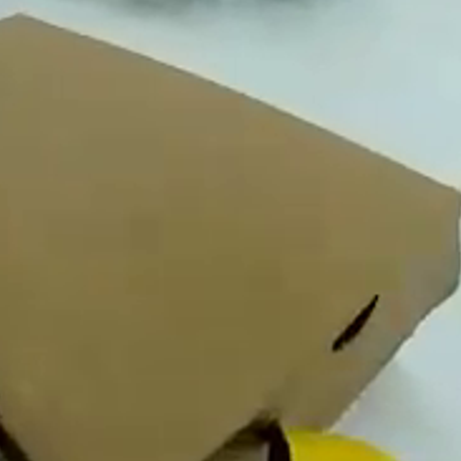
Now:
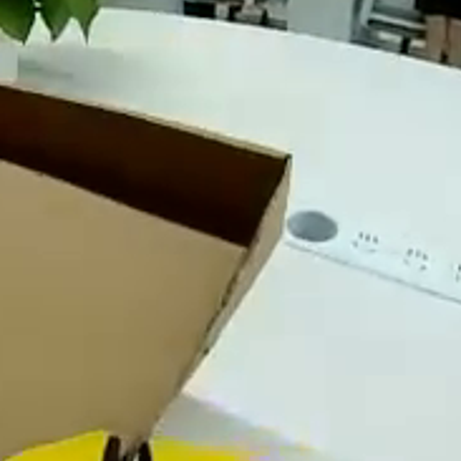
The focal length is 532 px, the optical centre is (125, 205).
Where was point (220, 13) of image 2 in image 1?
out of view
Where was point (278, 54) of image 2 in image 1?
out of view
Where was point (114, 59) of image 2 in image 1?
out of view
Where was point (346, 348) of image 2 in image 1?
out of view
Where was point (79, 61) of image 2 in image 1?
out of view
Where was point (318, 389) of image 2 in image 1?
out of view
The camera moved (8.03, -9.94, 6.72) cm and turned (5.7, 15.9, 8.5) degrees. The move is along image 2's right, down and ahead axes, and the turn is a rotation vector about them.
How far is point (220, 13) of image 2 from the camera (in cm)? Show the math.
In image 1: out of view, so can't triangulate
Depth by eye ≈ 321.5 cm
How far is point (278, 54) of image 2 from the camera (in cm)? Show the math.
In image 1: out of view, so can't triangulate
Depth by eye ≈ 78.4 cm
